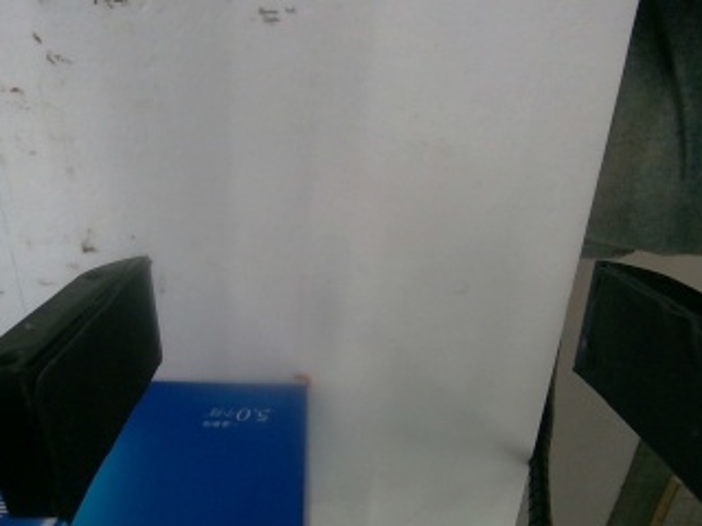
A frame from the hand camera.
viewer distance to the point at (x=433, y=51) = 21.7 cm
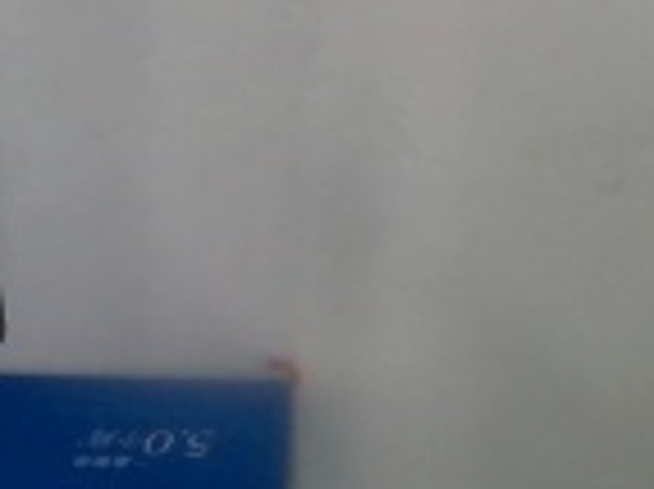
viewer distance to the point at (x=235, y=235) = 26.2 cm
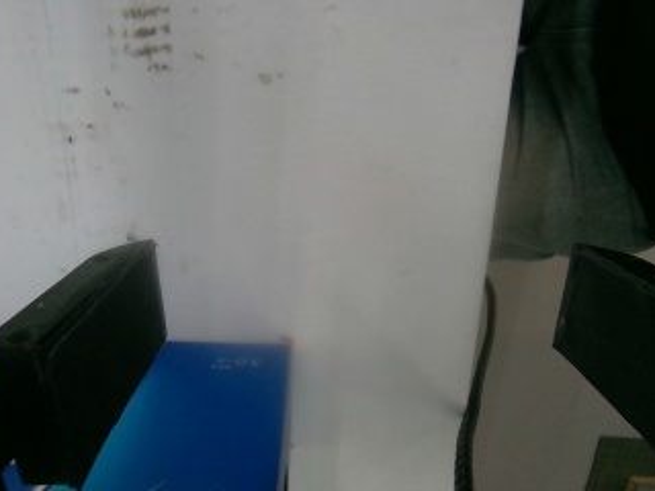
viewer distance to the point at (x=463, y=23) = 29.0 cm
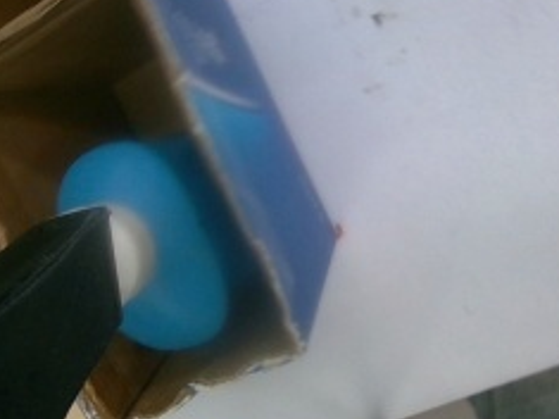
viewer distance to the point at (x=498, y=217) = 32.4 cm
